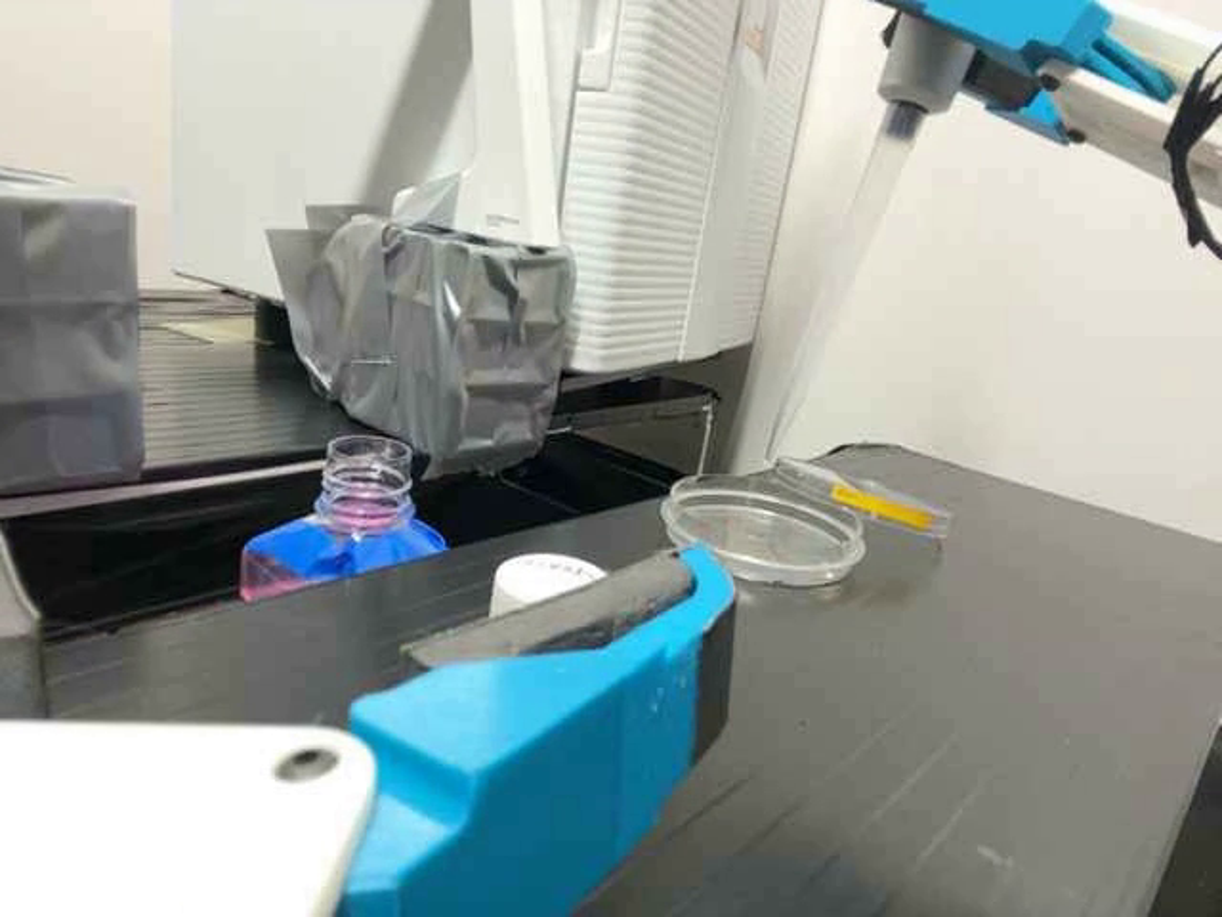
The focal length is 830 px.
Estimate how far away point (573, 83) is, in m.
0.478
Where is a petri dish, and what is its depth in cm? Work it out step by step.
Pixel: (770, 535)
Edges: (674, 485), (849, 571)
Span in the image = sqrt((849 - 674)**2 + (571 - 485)**2) = 195 px
Real span ~ 9.5 cm
Distance from the camera = focal length * real span / span in the image = 830 * 9.5 / 195 = 40.4 cm
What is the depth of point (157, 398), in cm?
48.1
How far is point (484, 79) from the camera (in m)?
0.448
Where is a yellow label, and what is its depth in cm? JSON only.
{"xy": [854, 497], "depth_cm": 44.7}
